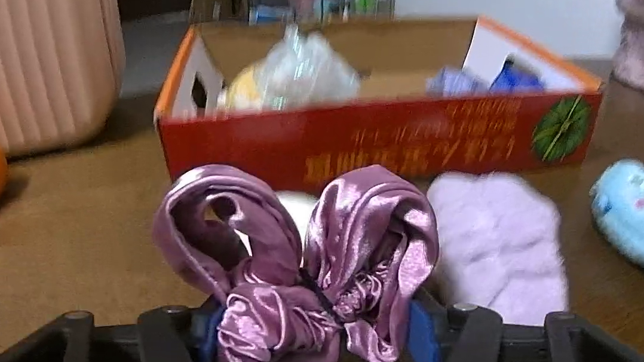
**If an ultrasonic sensor beside the lens pinged both, which echo would return first: the purple satin bow scrunchie or the blue plush toy? Return JSON.**
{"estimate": "the purple satin bow scrunchie"}

**If the purple satin bow scrunchie and the blue plush toy exchange spots in this image, where does the purple satin bow scrunchie sit relative to the blue plush toy, left or right? Return JSON.**
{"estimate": "right"}

**If a flashlight at the blue plush toy were aimed straight at the purple satin bow scrunchie, which way across the photo would its beam point, right or left? Return JSON.**
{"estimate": "left"}

**If the purple satin bow scrunchie and the blue plush toy were slid sideways until both sat on one line of sight from the camera, which would block the view of the other, the blue plush toy or the purple satin bow scrunchie? Return JSON.**
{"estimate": "the purple satin bow scrunchie"}

